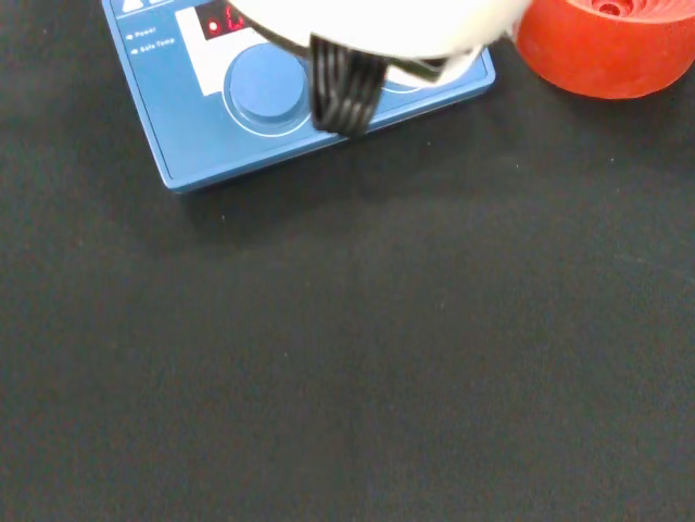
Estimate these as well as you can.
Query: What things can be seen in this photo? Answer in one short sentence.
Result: A blue device with a knob and a digital display, a round red object, and part of a white gripper with dark ridged fingertips are on or above a black surface.
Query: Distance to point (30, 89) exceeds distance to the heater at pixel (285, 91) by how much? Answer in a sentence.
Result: The depth of point (30, 89) exceeds that of the heater at pixel (285, 91) by 55 mm.
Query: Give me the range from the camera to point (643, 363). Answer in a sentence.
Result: Relative to the camera, point (643, 363) sits at a depth of 285 mm.
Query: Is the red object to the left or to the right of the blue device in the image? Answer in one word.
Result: Right
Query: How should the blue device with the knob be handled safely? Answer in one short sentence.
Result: Hold it by the sides of its casing, avoid bumping the knob, and keep clear of any part that may be hot.
